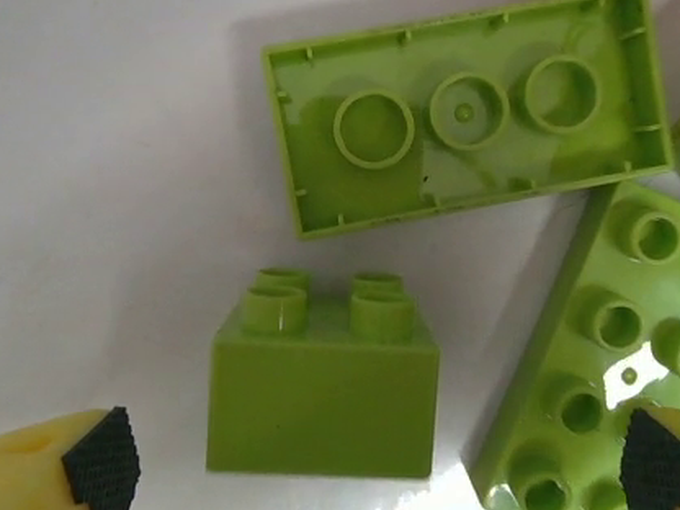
> Which direction, right or left, would the upturned green brick seen at (471,113) need to go to end up on the other side of the small green brick seen at (319,383) as seen by the camera?
left
> To keep a napkin apart from the long green brick seen at (621,375), which side of the photo, left or right, should it be placed on?
left
> Sweeping your eyes across the image from left to right, which do you reach first, the small green brick seen at (319,383) or the long green brick seen at (621,375)?
the small green brick
> Suppose someone pokes the upturned green brick seen at (471,113) so it slides right in the picture; does it go away from the centre or toward the centre of the frame?
away from the centre
